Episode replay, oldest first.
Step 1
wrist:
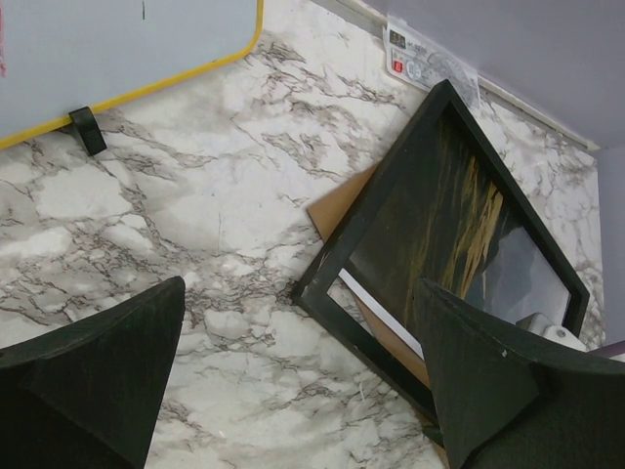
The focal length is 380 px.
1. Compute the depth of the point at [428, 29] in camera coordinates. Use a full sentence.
The point at [428, 29] appears at a camera distance of 0.483 m.
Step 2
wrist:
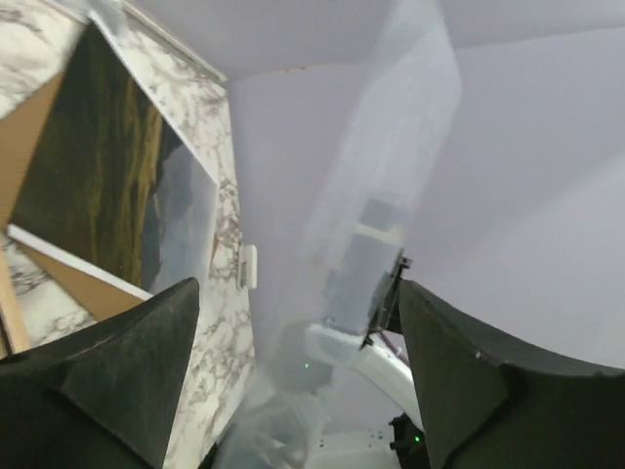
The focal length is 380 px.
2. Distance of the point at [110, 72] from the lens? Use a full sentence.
The point at [110, 72] has a depth from the camera of 0.487 m.
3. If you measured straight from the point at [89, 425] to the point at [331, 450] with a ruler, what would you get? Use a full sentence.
The straight-line distance between the point at [89, 425] and the point at [331, 450] is 0.655 m.
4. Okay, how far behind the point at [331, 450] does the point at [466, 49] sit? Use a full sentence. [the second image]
Measured from the camera, the point at [466, 49] sits behind the point at [331, 450] by 0.178 m.
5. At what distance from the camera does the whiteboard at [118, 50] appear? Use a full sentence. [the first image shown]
The whiteboard at [118, 50] has a depth from the camera of 0.246 m.
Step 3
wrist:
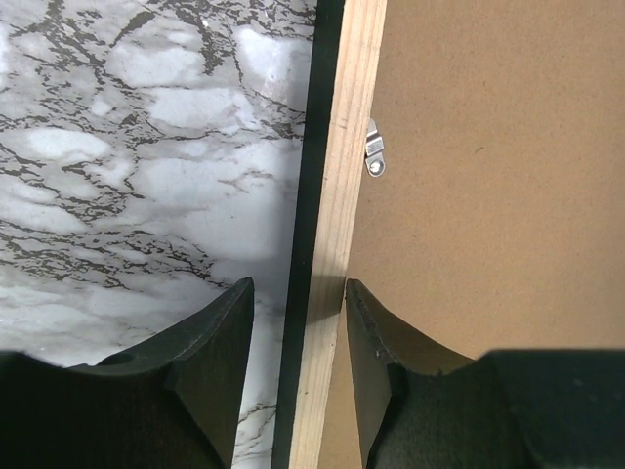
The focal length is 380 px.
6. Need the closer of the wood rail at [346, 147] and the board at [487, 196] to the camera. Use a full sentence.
Of the wood rail at [346, 147] and the board at [487, 196], the camera is closer to the wood rail.
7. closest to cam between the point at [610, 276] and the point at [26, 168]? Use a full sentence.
For the point at [610, 276] versus the point at [26, 168], closer to the camera is the point at [26, 168].
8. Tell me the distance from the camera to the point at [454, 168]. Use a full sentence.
The estimated depth of the point at [454, 168] from the camera is 0.167 m.
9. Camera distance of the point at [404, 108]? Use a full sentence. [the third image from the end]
The picture puts the point at [404, 108] at a depth of 0.463 m.
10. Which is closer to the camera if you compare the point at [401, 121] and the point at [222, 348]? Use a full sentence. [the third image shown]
Between the point at [401, 121] and the point at [222, 348], the one closer to the camera is the point at [222, 348].
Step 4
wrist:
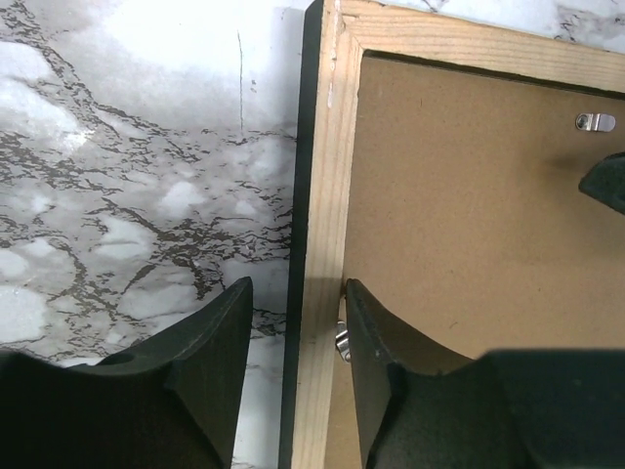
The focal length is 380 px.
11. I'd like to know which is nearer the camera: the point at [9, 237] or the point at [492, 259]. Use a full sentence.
Measured from the camera, the closer of the point at [9, 237] and the point at [492, 259] is the point at [9, 237].
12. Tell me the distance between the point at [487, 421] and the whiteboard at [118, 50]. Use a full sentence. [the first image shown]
A straight line from the point at [487, 421] to the whiteboard at [118, 50] would be 0.284 m long.
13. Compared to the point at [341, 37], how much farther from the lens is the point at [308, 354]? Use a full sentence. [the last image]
Subtracting the depth of the point at [341, 37] from that of the point at [308, 354] gives 0.024 m.
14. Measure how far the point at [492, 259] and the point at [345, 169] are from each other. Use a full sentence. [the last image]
A straight line from the point at [492, 259] to the point at [345, 169] would be 0.089 m long.
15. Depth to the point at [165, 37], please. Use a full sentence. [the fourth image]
The point at [165, 37] appears at a camera distance of 0.124 m.
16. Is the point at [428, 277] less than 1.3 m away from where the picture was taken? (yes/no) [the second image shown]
Yes.
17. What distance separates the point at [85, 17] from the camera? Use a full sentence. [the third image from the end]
In camera coordinates, the point at [85, 17] has a depth of 0.448 m.
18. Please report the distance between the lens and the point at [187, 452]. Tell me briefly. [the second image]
The depth of the point at [187, 452] is 0.613 m.
